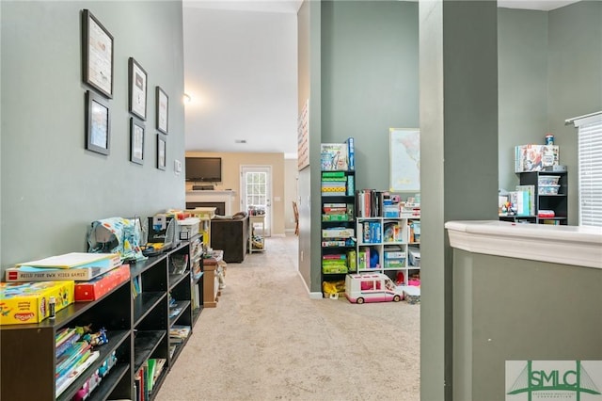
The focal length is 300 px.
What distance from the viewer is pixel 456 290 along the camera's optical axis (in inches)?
40.2

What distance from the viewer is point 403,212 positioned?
11.7ft

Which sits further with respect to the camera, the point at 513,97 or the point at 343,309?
the point at 513,97

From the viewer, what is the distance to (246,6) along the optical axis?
3.59 metres

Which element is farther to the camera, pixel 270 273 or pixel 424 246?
pixel 270 273

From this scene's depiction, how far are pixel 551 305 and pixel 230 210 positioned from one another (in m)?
8.46

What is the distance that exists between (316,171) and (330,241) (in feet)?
2.69

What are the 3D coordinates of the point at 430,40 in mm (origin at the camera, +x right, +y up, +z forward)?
(505, 623, 1154)

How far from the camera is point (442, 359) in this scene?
106 centimetres

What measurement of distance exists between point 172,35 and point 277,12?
150 centimetres

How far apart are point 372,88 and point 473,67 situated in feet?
9.33

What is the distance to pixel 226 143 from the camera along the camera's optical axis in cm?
851

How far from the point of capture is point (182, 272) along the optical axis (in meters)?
2.32

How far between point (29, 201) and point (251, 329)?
1.84 meters

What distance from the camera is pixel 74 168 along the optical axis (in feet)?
4.42

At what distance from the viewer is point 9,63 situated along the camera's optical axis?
977 mm

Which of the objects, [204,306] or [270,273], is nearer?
[204,306]

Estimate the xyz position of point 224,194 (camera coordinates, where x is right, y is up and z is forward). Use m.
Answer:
(-2.25, 0.18, 8.66)

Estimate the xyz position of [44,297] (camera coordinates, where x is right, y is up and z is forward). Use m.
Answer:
(-0.73, -0.28, 0.85)

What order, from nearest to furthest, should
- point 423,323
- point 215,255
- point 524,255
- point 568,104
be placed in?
1. point 524,255
2. point 423,323
3. point 215,255
4. point 568,104

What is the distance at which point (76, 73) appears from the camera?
53.1 inches

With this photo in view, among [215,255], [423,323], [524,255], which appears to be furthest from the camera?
[215,255]

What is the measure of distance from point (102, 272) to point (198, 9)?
3642 mm
